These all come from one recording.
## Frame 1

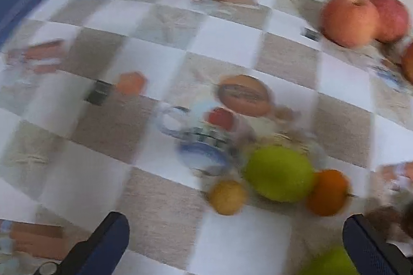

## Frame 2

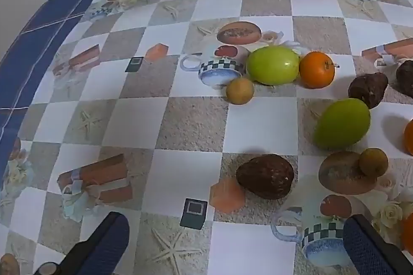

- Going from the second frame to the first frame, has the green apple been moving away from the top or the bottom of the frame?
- The top.
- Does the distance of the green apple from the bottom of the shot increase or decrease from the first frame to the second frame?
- Increase.
